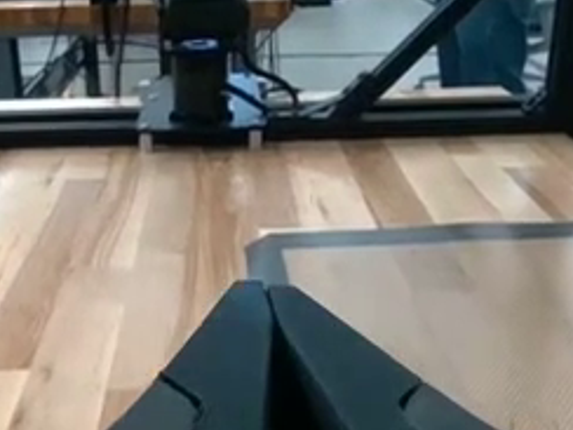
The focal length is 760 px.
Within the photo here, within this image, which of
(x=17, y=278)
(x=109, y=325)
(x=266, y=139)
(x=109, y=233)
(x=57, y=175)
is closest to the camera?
(x=109, y=325)

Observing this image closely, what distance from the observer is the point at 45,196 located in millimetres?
638

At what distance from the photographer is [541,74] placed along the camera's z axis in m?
0.782

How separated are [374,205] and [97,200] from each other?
231mm

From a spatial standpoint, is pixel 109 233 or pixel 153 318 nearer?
pixel 153 318

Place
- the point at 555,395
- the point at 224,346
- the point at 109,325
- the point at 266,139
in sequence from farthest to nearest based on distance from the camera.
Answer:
the point at 266,139 > the point at 109,325 > the point at 555,395 > the point at 224,346

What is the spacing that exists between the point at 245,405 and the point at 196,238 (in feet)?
1.660

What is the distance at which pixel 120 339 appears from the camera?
0.447m

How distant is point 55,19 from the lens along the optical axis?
1700 millimetres

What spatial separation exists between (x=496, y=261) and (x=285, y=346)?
0.481m

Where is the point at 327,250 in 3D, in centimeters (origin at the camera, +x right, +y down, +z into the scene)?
(2.8, 2.5, 55.9)

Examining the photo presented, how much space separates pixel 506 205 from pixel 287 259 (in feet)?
0.655

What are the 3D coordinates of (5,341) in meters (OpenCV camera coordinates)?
(-0.168, 0.076, 0.440)

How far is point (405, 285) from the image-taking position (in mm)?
514

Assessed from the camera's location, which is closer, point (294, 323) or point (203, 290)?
point (294, 323)

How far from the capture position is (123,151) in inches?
29.22

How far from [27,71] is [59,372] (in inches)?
62.74

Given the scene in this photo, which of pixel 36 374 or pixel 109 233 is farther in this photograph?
pixel 109 233

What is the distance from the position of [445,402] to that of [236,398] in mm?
19

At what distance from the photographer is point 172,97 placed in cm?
75.6

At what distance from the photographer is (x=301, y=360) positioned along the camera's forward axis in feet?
0.265

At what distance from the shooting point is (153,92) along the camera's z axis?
0.826m

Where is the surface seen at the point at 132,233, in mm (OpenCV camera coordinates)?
(-120, 14, 578)
